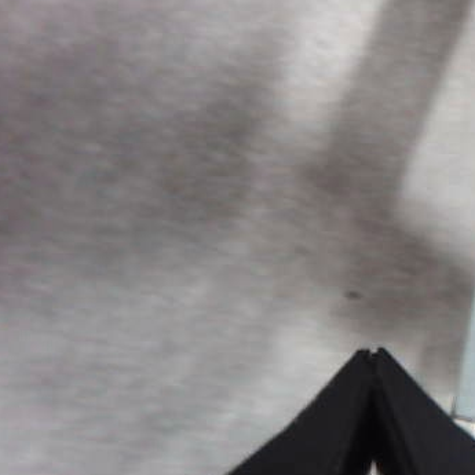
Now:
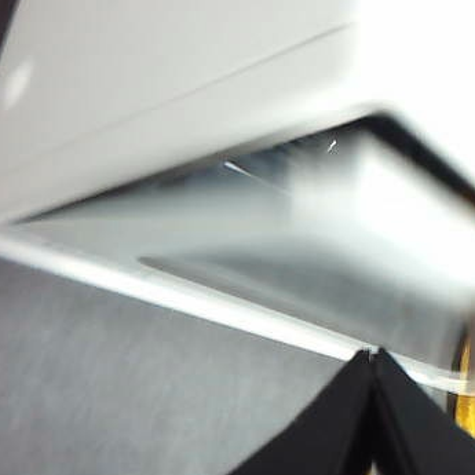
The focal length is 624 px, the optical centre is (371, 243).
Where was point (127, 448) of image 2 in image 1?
out of view
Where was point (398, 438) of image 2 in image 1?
on the gripper
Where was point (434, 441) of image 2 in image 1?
on the gripper
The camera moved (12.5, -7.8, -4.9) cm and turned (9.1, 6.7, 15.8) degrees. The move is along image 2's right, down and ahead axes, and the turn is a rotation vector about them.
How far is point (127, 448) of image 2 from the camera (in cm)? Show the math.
In image 1: out of view, so can't triangulate
Depth by eye: about 28.1 cm
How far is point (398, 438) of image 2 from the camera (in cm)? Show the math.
In image 1: it moves with the camera, so can't triangulate
Depth by eye: about 9.2 cm
